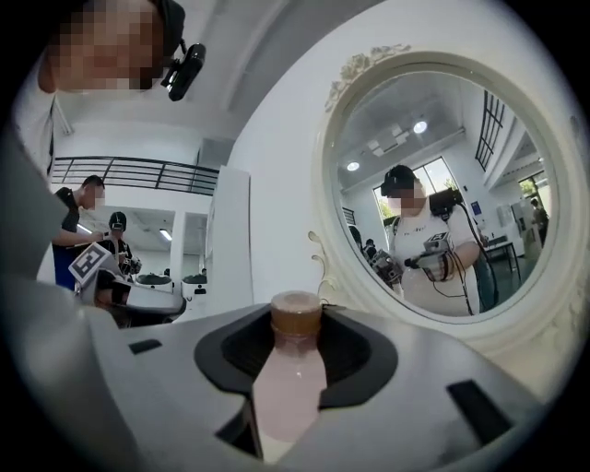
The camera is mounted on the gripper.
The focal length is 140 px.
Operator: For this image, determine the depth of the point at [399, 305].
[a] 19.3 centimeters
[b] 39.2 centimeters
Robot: a
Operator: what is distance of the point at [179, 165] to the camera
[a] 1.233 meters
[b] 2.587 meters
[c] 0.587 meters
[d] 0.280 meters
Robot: b
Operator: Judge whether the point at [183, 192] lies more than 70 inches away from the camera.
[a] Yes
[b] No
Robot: a
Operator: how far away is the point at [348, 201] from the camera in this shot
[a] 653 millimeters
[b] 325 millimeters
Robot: b
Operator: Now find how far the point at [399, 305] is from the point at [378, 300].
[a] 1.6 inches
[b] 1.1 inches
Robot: a
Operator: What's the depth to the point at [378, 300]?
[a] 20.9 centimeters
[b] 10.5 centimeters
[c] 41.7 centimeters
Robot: a
